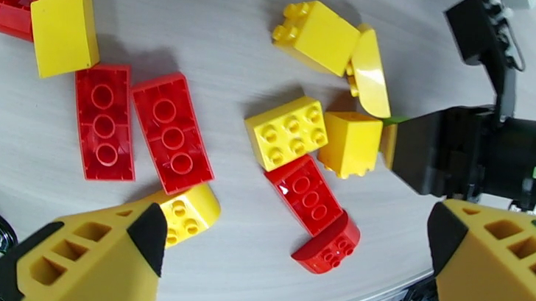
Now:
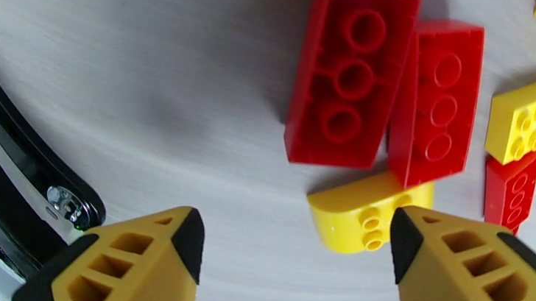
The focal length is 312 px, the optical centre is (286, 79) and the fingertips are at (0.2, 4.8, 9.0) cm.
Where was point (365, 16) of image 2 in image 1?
[99, 88]
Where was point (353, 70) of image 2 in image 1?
[103, 120]
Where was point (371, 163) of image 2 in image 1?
[133, 177]
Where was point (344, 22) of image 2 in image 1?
[89, 94]
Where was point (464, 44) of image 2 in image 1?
[171, 91]
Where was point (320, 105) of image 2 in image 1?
[91, 144]
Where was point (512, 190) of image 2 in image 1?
[294, 191]
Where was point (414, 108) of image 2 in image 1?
[146, 139]
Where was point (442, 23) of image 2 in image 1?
[152, 81]
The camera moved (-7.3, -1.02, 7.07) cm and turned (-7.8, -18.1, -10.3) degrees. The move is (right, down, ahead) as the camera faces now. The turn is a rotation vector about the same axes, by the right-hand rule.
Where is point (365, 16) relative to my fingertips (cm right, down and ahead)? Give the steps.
Same point in image 1: (99, 88)
Lens distortion: too large to triangulate
Depth ≈ 9.7 cm
Right of the camera = (x − centre x) × depth ÷ focal length = (365 − 286) × 9.7 ÷ 312 = 2.5 cm
Down from the camera = (y − centre y) × depth ÷ focal length = (16 − 79) × 9.7 ÷ 312 = -2.0 cm
Offset = (right, down, depth) − fingertips = (2.5, -2.0, 9.7) − (0.2, 4.8, 9.0) = (2.3, -6.8, 0.7) cm
Would closing now pinch that exact spot? no
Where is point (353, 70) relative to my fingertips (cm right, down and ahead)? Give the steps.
Same point in image 1: (103, 120)
Lens distortion: too large to triangulate
Depth ≈ 10.1 cm
Right of the camera = (x − centre x) × depth ÷ focal length = (353 − 286) × 10.1 ÷ 312 = 2.2 cm
Down from the camera = (y − centre y) × depth ÷ focal length = (70 − 79) × 10.1 ÷ 312 = -0.3 cm
Offset = (right, down, depth) − fingertips = (2.2, -0.3, 10.1) − (0.2, 4.8, 9.0) = (2.0, -5.1, 1.1) cm
Would closing now pinch that exact spot? no
